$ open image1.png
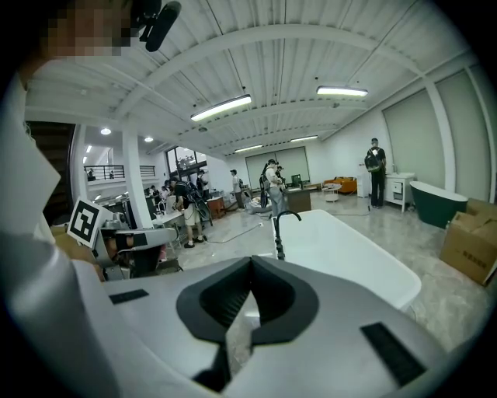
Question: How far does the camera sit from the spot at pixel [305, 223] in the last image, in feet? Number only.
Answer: 4.9

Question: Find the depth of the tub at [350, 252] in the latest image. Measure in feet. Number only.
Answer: 2.6

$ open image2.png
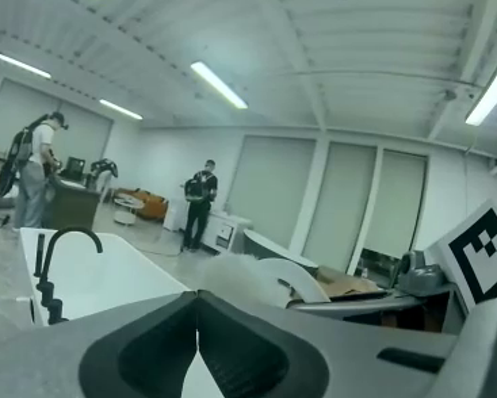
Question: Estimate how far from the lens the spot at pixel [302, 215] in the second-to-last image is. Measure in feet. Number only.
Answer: 5.0

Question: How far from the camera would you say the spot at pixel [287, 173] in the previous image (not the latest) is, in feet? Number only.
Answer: 17.4

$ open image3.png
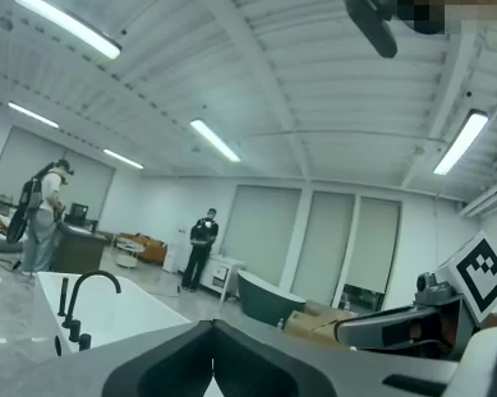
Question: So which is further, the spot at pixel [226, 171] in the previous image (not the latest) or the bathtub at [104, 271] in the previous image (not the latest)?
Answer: spot at pixel [226, 171] in the previous image (not the latest)

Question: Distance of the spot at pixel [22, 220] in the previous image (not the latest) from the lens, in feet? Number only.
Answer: 4.8

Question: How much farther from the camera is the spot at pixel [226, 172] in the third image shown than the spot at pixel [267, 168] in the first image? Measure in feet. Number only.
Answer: 5.7

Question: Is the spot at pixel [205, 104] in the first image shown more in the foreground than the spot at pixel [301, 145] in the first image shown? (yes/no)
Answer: Yes.

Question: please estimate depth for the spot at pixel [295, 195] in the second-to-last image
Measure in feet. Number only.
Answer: 12.5

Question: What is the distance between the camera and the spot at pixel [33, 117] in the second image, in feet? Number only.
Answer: 10.1

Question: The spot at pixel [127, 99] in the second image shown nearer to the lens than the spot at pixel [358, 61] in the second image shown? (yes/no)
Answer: No.

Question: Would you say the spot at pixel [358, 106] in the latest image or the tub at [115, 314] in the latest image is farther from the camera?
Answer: spot at pixel [358, 106] in the latest image

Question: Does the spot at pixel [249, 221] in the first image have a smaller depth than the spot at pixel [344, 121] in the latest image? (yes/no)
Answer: No.

